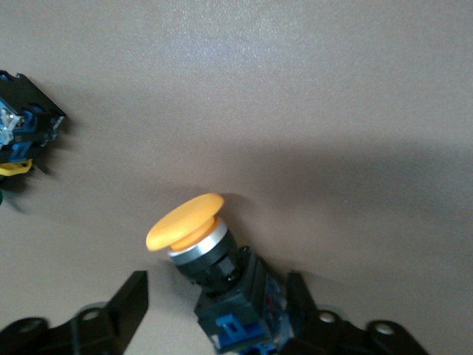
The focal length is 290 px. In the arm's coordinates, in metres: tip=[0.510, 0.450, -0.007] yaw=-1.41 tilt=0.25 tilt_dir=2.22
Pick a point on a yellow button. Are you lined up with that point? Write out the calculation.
Yellow button: at (191, 222)
Where the gripper would land: (219, 282)
Gap right in the image ≈ 0.000 m
Gap up in the image ≈ 0.053 m
Image right, in the arm's axes = (cos(yaw), sin(yaw)) = (cos(-1.41), sin(-1.41)) = (0.160, -0.987)
Image up, in the arm's axes = (-sin(yaw), cos(yaw)) = (0.987, 0.160)
Move = gap right * image right + gap up * image up = 0.000 * (0.160, -0.987) + 0.053 * (0.987, 0.160) = (0.052, 0.008) m
Goal = tip + move = (0.510, 0.450) + (0.052, 0.008) = (0.562, 0.458) m
Distance to move = sqrt(0.052^2 + 0.008^2) = 0.053 m
Lined up (within 0.02 m)? 0.053 >= 0.02, so no
